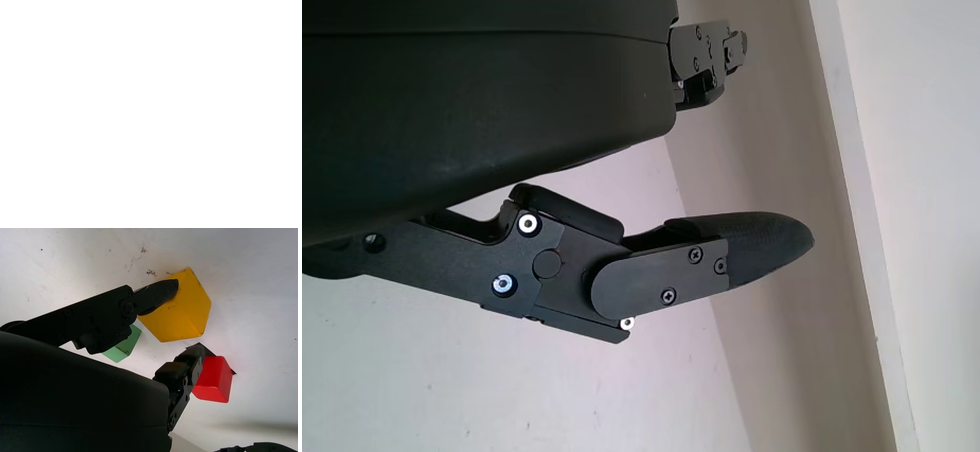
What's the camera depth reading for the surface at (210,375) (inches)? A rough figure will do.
Its depth is about 10 inches.
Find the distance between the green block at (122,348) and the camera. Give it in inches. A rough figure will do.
It's 10 inches away.
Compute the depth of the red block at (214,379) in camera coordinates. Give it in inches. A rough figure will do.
Roughly 9 inches from the viewpoint.
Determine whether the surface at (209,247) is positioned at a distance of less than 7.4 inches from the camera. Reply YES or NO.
YES
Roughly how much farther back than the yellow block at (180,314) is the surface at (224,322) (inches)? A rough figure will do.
The surface at (224,322) sits 2 inches further back.
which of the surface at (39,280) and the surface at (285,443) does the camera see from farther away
The surface at (285,443) sits farther back.
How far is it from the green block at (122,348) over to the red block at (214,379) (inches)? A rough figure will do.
Roughly 5 inches.
